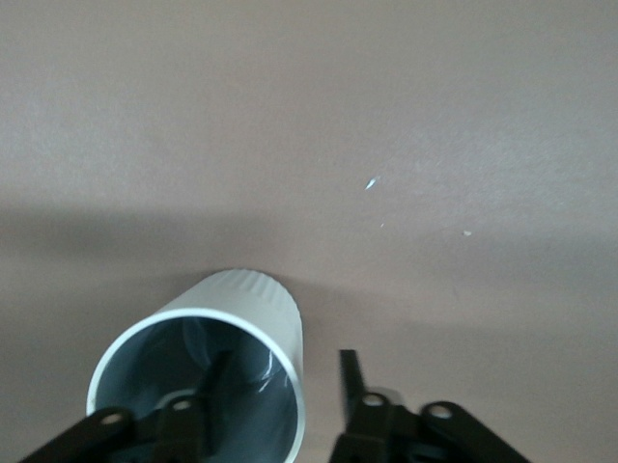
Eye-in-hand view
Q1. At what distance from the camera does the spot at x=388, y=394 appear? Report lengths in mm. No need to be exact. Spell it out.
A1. two hundred twenty-six millimetres

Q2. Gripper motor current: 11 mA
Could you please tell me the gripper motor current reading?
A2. The gripper motor current reading is 11 mA.

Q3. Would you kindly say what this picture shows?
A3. The picture shows a white cup lying on its side on a plain beige-grey surface, with the black fingers of a gripper at the bottom edge and one of them reaching into the cup's opening.

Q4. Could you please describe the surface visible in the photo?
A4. It is a plain, smooth, beige-grey surface with a few small pale specks on it.

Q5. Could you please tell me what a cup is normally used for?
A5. A cup is normally used for holding drinks.

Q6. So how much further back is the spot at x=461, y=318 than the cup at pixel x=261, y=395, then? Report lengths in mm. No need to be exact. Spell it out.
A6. thirty-one millimetres

